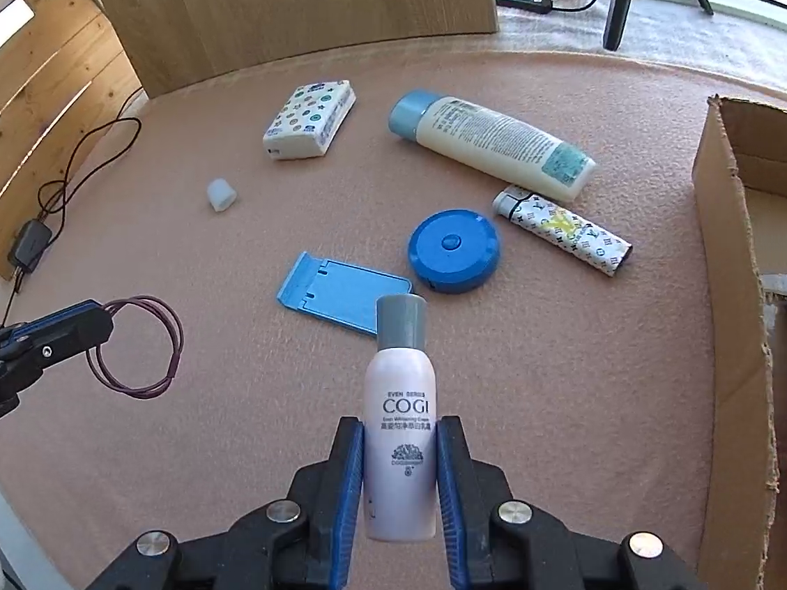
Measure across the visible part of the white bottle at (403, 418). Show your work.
True size ≈ 2.0 cm
Edge pixels: (364, 418), (435, 418)
Apparent size = 435 - 364 = 71 px
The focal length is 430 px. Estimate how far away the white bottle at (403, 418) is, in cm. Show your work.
Distance = focal length × true size / apparent size = 430 × 2.0 / 71 = 12.1 cm
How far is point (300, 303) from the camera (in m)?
0.25
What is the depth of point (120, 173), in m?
0.45
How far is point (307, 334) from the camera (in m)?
0.24
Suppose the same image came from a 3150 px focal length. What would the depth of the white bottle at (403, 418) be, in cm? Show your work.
Distance = focal length × true size / apparent size = 3150 × 2.0 / 71 = 88.7 cm
